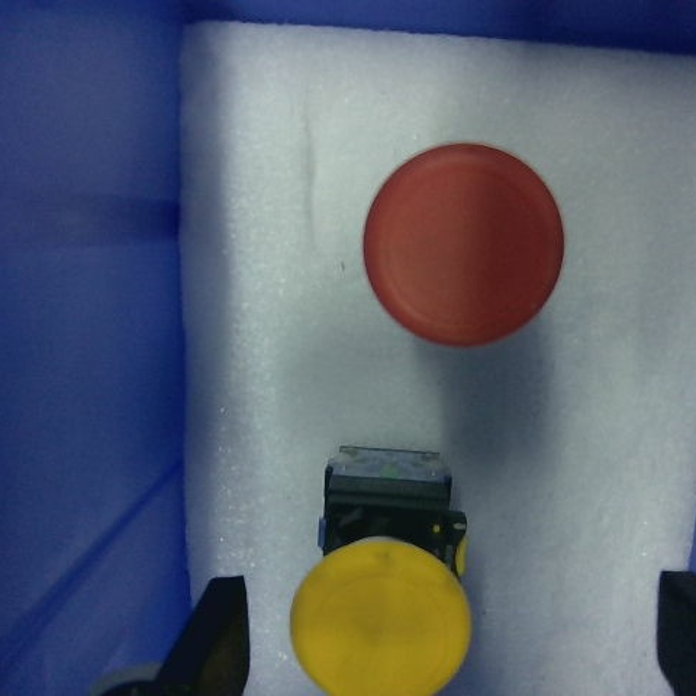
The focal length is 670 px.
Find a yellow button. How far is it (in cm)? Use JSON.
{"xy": [380, 609], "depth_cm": 14.3}
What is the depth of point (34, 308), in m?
0.13
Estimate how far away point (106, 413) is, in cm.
16.0
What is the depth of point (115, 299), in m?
0.16
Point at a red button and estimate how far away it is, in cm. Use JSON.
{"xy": [464, 224], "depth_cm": 12.4}
